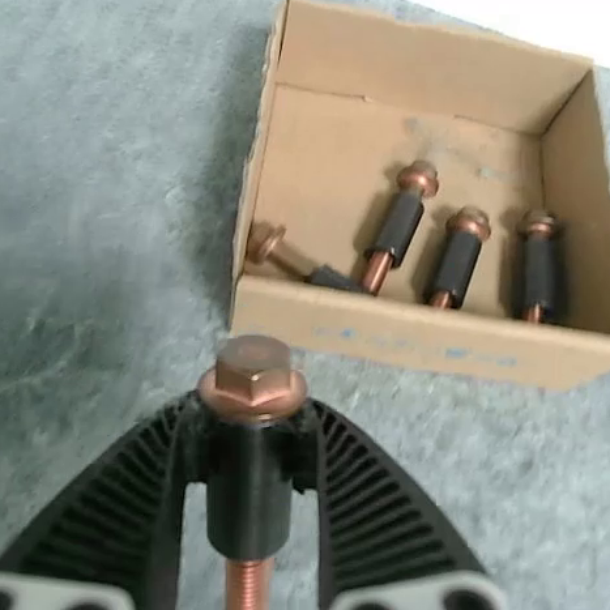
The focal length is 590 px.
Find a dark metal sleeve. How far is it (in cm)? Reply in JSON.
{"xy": [404, 217], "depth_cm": 28.3}
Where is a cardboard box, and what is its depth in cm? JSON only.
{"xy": [369, 93], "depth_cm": 32.7}
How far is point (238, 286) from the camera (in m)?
0.22
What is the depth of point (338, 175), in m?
0.30
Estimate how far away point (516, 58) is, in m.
0.30
